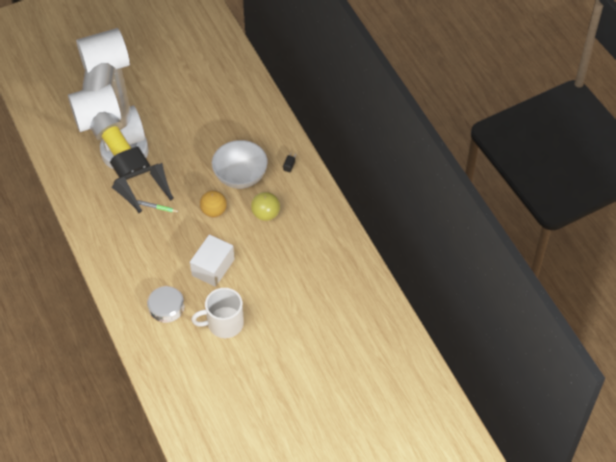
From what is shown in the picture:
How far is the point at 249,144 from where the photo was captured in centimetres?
327.0

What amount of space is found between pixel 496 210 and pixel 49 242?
148.9cm

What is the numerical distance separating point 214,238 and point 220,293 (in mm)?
161

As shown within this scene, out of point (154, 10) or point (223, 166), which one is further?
point (154, 10)

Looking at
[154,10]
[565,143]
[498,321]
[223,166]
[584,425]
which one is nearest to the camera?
[584,425]

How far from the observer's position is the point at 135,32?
139.83 inches

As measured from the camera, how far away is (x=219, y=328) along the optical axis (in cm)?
297.6

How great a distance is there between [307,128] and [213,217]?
2.651 feet

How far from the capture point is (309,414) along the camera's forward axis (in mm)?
2900

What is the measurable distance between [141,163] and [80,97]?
20.9cm

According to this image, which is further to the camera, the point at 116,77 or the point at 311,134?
the point at 311,134

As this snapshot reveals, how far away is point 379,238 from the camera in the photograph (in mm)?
3633

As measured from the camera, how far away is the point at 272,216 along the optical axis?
316.2 cm

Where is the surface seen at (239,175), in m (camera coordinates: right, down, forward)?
(-0.175, -0.141, 3.270)

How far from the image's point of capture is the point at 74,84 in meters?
3.447

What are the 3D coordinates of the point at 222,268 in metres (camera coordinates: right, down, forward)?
(-0.205, 0.089, 3.080)

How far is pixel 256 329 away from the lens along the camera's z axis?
3023mm
